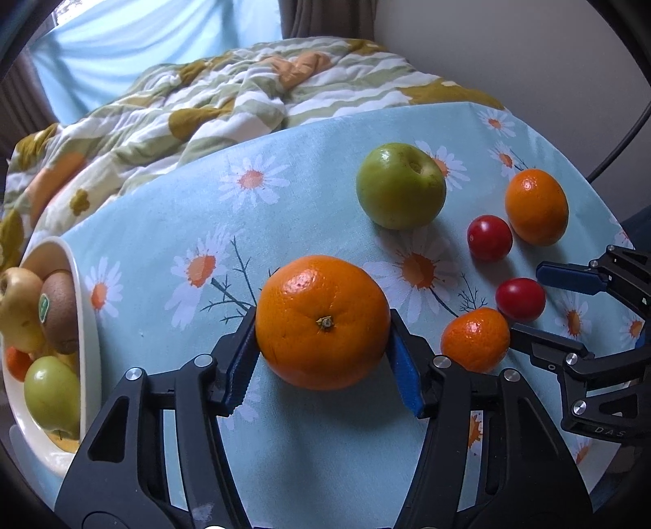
- narrower than 4 centimetres, the tangerine at (x=322, y=315)? Reply YES or NO.
= NO
- How far apart are the tangerine at (x=322, y=315) and the apple at (x=401, y=184) in real space, point to point? Give it in cm. Number only.
= 7.5
- Which is the more faraway one, the tangerine at (x=322, y=315) or the apple at (x=401, y=184)?
= apple
